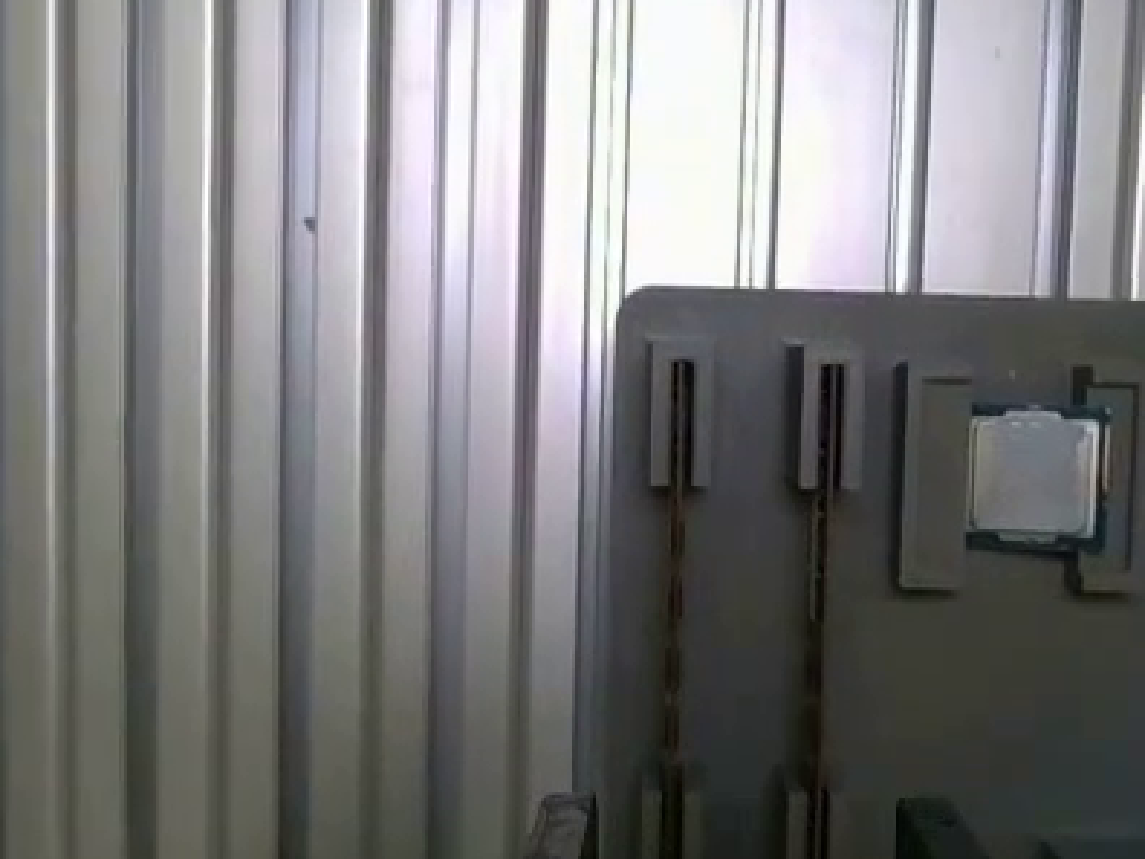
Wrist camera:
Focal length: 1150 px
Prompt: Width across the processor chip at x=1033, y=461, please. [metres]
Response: Approx. 0.033 metres

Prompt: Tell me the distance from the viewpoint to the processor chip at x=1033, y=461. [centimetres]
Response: Approx. 29.0 centimetres

